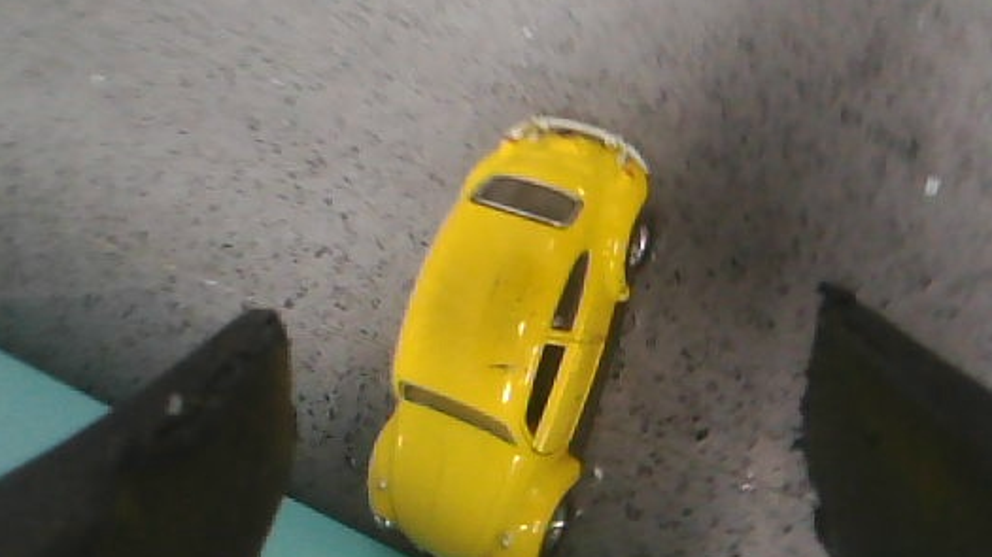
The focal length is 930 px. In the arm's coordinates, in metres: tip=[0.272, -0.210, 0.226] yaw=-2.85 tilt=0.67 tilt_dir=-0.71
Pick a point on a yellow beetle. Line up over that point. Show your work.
Yellow beetle: pixel (545, 236)
Where the gripper would land: (707, 384)
Offset right in the image ~ -0.027 m
Offset up in the image ~ 0.031 m
Image right, in the arm's axes = (cos(yaw), sin(yaw)) = (cos(-2.85), sin(-2.85)) = (-0.958, -0.287)
Image up, in the arm's axes = (-sin(yaw), cos(yaw)) = (0.287, -0.958)
Move = offset right * image right + offset up * image up = -0.027 * (-0.958, -0.287) + 0.031 * (0.287, -0.958) = (0.035, -0.022) m
Target = tip + move = (0.272, -0.210) + (0.035, -0.022) = (0.307, -0.232) m
Length of the move = sqrt(0.035**2 + (-0.022)**2) = 0.041 m
Lined up already (within 0.02 m)? 0.041 >= 0.02, so no
